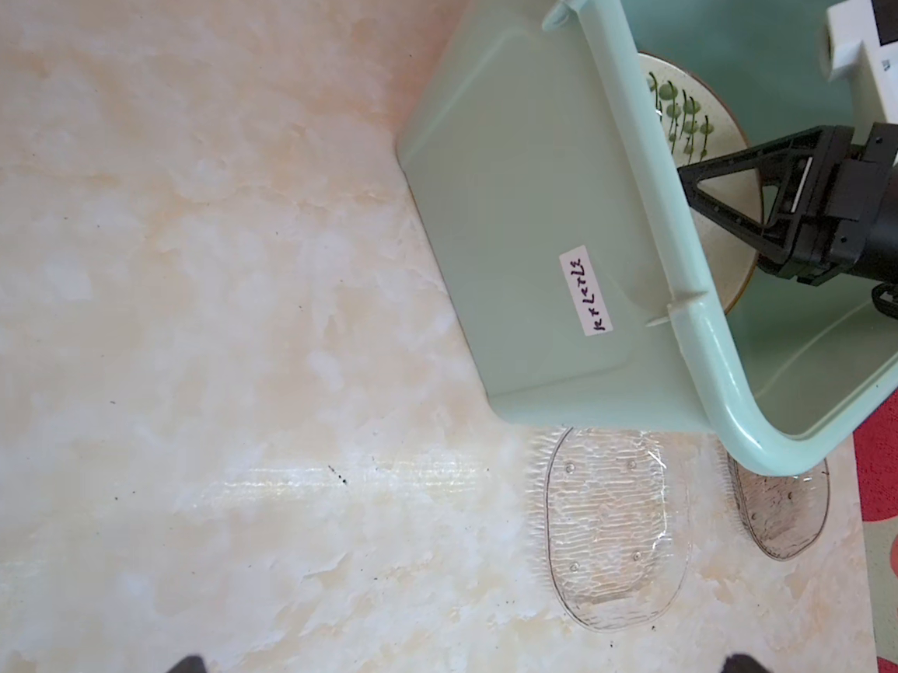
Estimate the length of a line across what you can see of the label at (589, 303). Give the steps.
Real size ~ 3.8 cm
Endpoints: (571, 250), (599, 333)
Size in pixels = sqrt((599 - 571)**2 + (333 - 250)**2) = 88 px
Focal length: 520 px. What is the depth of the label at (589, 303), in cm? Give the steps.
Depth = focal length * real size / size in pixels = 520 * 3.8 / 88 = 22.5 cm
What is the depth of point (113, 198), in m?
0.264
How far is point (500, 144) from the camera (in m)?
0.251
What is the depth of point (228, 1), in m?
0.303
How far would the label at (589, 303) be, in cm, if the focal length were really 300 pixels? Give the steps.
Depth = focal length * real size / size in pixels = 300 * 3.8 / 88 = 13.0 cm
